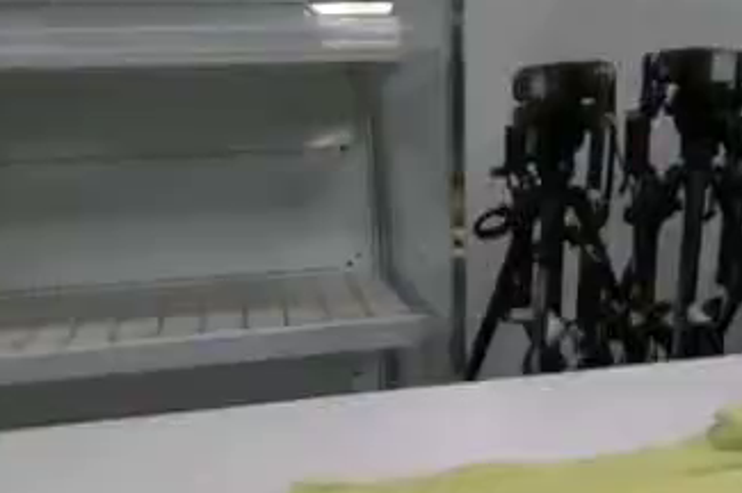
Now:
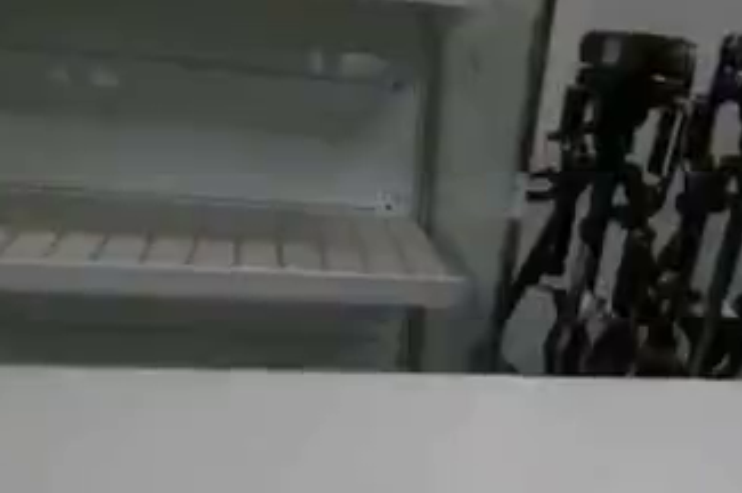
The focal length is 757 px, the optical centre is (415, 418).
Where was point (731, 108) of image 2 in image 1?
[665, 120]
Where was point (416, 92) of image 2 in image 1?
[363, 152]
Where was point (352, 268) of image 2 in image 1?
[317, 322]
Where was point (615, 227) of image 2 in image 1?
[569, 247]
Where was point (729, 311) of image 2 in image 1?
[699, 315]
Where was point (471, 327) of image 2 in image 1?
[442, 363]
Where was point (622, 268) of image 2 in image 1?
[580, 284]
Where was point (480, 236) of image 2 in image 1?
[435, 272]
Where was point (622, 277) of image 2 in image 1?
[581, 293]
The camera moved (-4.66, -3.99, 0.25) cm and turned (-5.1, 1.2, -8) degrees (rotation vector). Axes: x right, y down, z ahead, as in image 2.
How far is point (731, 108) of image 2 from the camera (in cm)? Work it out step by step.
In image 1: (665, 120)
Lens distortion: small
With the camera's turn undone = (665, 120) rotated by (5.1, -1.2, 8) degrees = (702, 80)
Shift in x = 702 − 731 = -29 px
Pixels from centre = 702 − 415 = 287 px
Depth = (focal length × move right − pixels from centre × move ahead) ÷ shift = (757 × (-4.66) − 287 × 0.25) ÷ (-29) = (-3527.62 − 71.75) ÷ (-29) = -3599.37 ÷ (-29) = 124.1 cm
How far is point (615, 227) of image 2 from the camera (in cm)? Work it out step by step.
In image 1: (569, 247)
Lens distortion: small
With the camera's turn undone = (569, 247) rotated by (5.1, -1.2, 8) degrees = (583, 198)
Shift in x = 583 − 615 = -32 px
Pixels from centre = 583 − 415 = 168 px
Depth = (focal length × move right − pixels from centre × move ahead) ÷ shift = (757 × (-4.66) − 168 × 0.25) ÷ (-32) = (-3527.62 − 42) ÷ (-32) = -3569.62 ÷ (-32) = 111.6 cm
